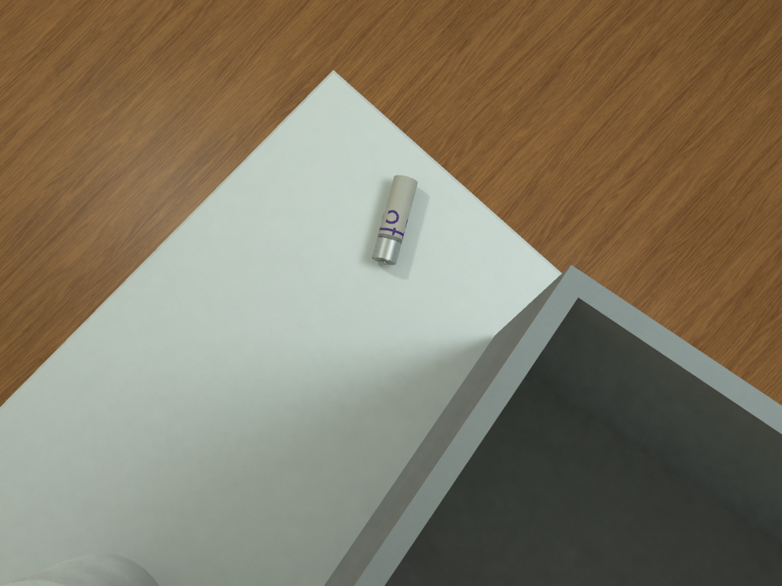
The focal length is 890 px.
The nearer to the camera, of the battery at pixel 395,220 and the surface at 446,117, is the battery at pixel 395,220.
Between the battery at pixel 395,220 and the surface at 676,33, the distance is 85.6 centimetres.
The z-distance from the camera to the surface at 676,33 is 120.3 centimetres.
Between the surface at 698,122 and the surface at 292,340, the greater distance from the camera belongs to the surface at 698,122.
